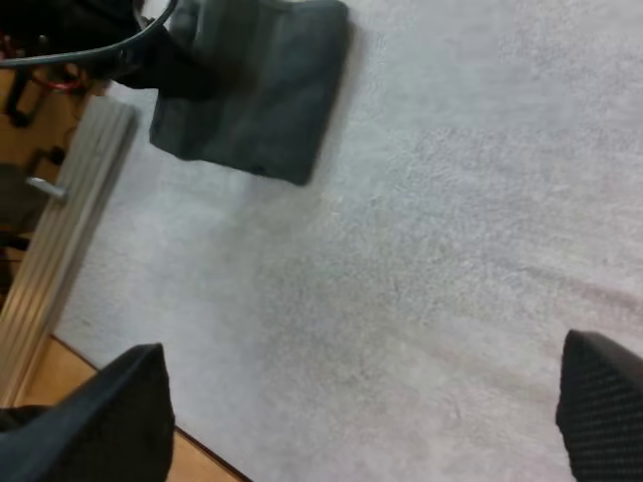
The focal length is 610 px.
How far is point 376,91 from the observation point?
489 millimetres

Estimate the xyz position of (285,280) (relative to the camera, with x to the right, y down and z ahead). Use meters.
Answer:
(-0.035, 0.024, 0.493)

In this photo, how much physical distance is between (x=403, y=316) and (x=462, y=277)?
0.050m

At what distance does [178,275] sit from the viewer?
0.565 meters

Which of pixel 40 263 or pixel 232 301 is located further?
pixel 40 263

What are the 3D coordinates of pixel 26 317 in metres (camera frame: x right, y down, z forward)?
(-0.326, 0.073, 0.666)

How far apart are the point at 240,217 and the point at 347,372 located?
177 mm

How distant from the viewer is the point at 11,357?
66.3cm

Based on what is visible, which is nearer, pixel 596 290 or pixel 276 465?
pixel 596 290

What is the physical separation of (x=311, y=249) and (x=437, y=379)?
0.146 m

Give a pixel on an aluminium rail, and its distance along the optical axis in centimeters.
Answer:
(60, 226), 67.6 centimeters

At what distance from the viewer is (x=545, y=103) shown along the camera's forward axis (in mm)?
408

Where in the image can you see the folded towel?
(252, 90)

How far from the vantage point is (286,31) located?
513mm

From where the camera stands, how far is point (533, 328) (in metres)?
0.376

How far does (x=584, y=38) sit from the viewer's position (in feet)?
1.327

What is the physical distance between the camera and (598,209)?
0.372m

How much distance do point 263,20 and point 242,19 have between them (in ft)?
0.058

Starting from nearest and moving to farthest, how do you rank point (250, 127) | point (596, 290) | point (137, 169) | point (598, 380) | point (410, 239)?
1. point (598, 380)
2. point (596, 290)
3. point (410, 239)
4. point (250, 127)
5. point (137, 169)
